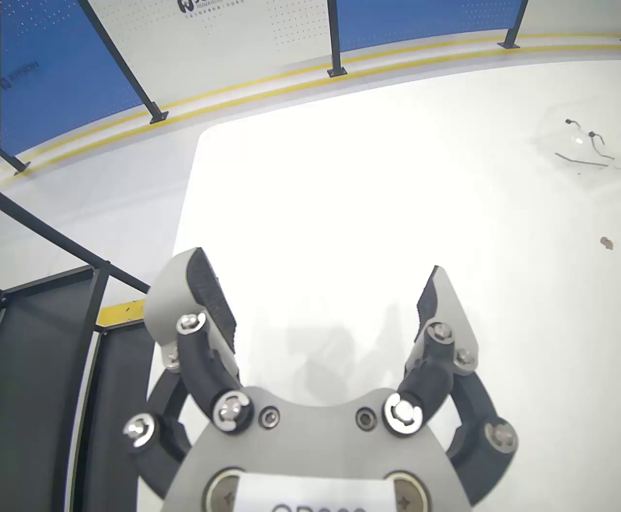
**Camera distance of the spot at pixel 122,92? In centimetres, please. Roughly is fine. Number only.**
136

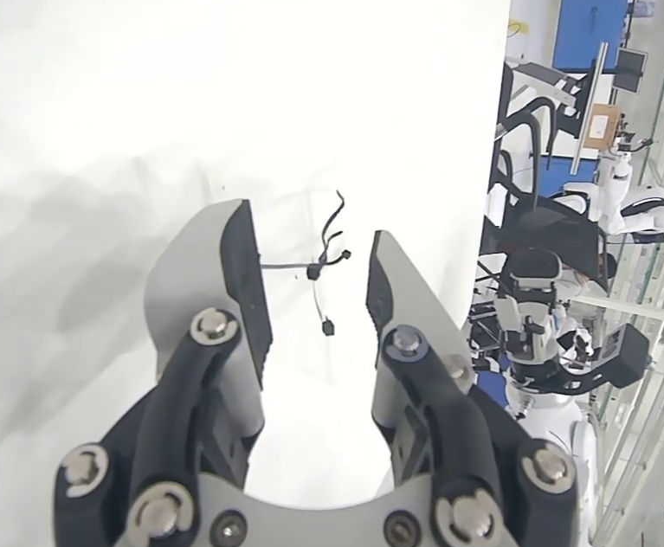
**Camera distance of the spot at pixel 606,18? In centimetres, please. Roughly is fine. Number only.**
417

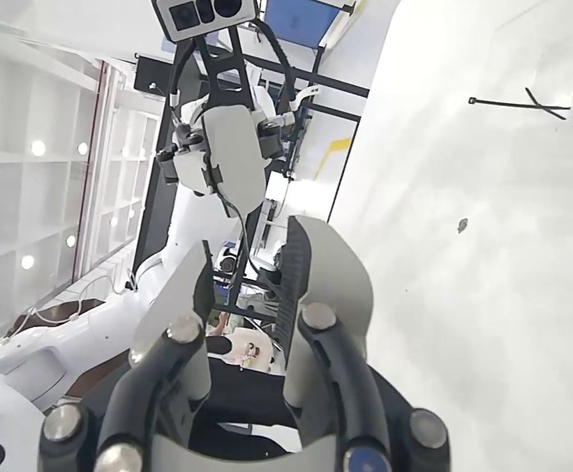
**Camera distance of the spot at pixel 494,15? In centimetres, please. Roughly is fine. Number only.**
34

